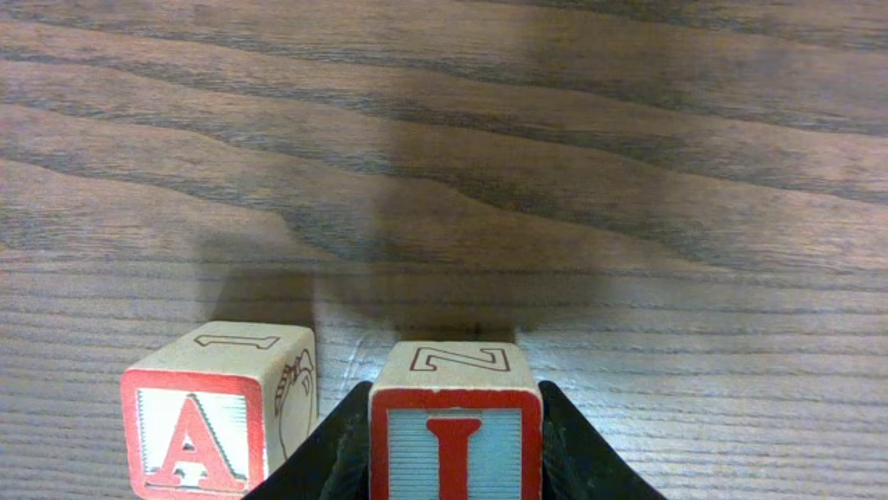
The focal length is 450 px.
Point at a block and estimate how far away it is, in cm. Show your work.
Position in the image: (454, 395)
Edges: (371, 420), (541, 420)
Size in the image = 541 - 371 = 170 px
Actual size: about 2.9 cm
Depth = focal length * actual size / size in the image = 450 * 2.9 / 170 = 7.7 cm
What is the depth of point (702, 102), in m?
0.102
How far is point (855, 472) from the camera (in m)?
0.115
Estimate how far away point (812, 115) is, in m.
0.101
